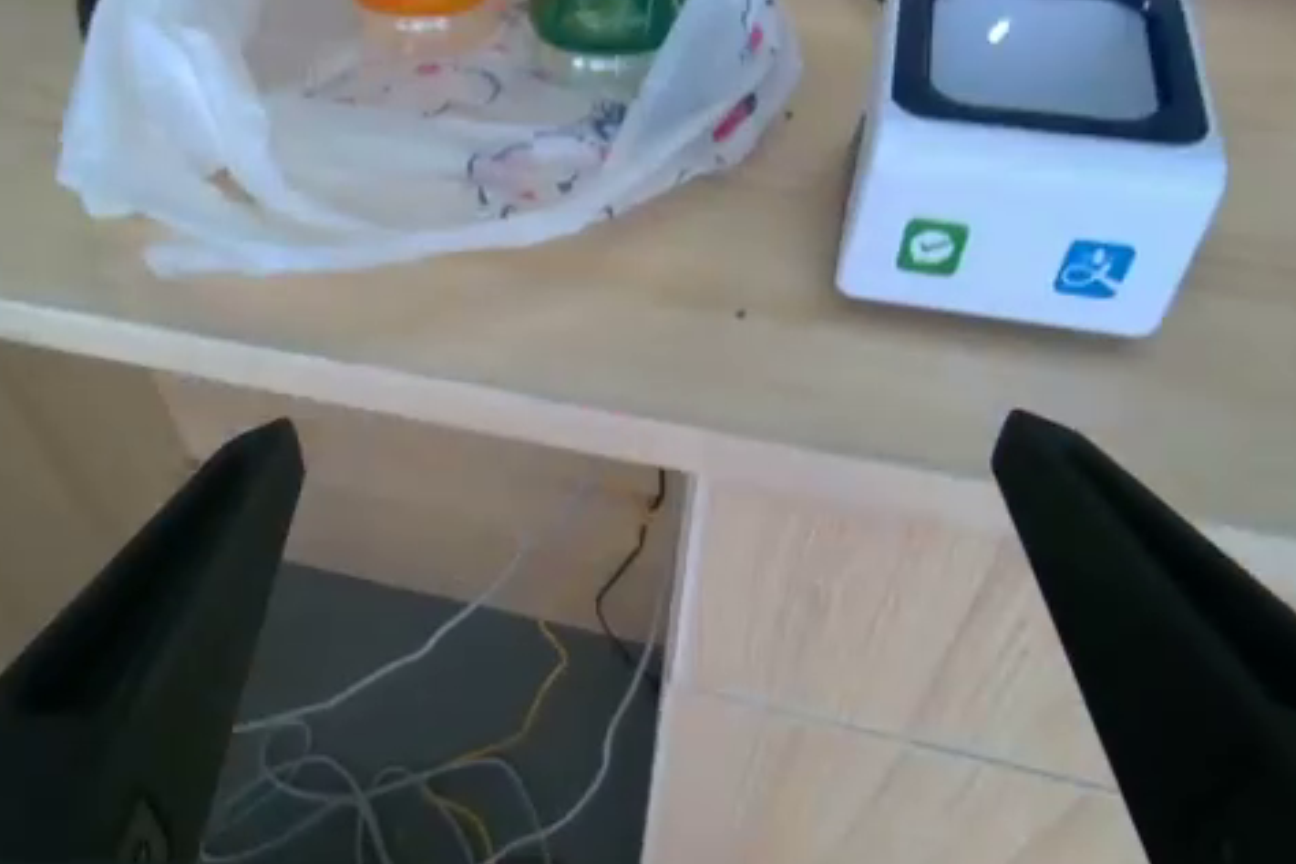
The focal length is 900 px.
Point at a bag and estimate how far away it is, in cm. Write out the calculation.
Pixel: (315, 154)
Edge pixels: (64, 132), (761, 132)
Span in the image = 761 − 64 = 697 px
Physical span ≈ 24.4 cm
Depth = focal length × physical span / span in the image = 900 × 24.4 / 697 = 31.5 cm
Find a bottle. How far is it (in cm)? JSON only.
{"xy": [602, 28], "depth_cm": 37.6}
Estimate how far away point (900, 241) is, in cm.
26.4
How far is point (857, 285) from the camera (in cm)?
27.7
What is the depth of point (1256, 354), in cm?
27.9
